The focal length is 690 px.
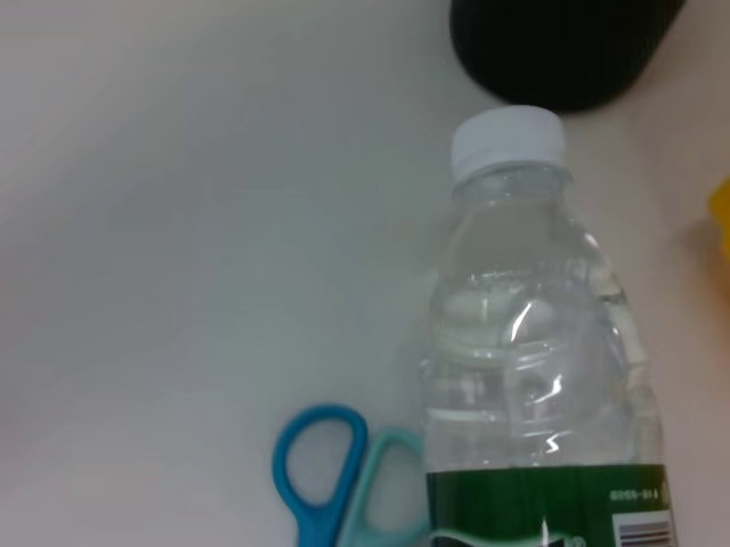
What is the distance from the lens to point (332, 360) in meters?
0.230

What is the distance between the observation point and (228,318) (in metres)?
0.234

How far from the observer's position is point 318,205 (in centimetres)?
25.0

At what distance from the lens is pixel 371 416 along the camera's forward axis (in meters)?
0.224

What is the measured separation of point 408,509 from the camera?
0.214m

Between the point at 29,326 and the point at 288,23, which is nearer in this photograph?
the point at 29,326

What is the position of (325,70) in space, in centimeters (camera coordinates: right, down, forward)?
(-1.8, -8.0, 26.9)

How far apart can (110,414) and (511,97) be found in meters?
0.179

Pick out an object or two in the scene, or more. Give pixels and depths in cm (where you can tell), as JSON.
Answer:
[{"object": "bottle", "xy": [530, 343]}, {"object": "scissor handles", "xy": [332, 467], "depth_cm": 21.8}, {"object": "pen holder", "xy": [559, 47], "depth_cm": 22.8}]

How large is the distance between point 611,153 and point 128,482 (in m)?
0.203

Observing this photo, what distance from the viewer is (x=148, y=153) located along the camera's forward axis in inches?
10.03

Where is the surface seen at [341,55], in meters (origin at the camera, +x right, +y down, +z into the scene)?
(-0.012, -0.086, 0.271)

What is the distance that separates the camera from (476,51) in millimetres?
253

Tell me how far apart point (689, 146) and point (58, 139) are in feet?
0.767

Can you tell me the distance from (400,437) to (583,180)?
0.116 metres

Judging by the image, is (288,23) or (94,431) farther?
(288,23)

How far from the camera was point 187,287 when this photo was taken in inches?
9.36
